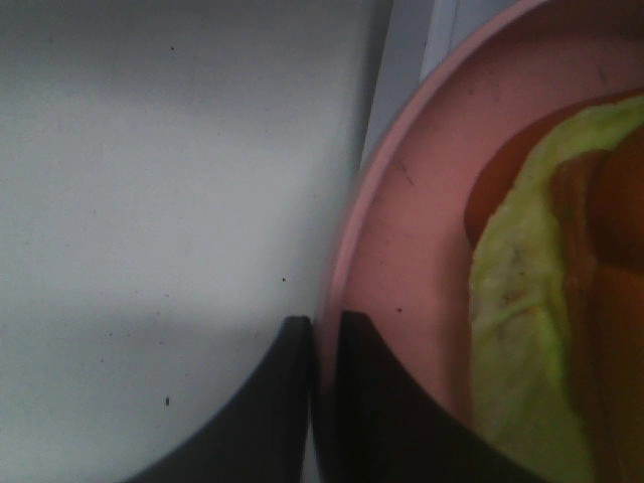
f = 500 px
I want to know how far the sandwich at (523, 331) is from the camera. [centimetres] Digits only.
14.2
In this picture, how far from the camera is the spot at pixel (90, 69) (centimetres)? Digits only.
15.5
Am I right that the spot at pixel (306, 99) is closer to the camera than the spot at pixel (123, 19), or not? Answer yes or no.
No.
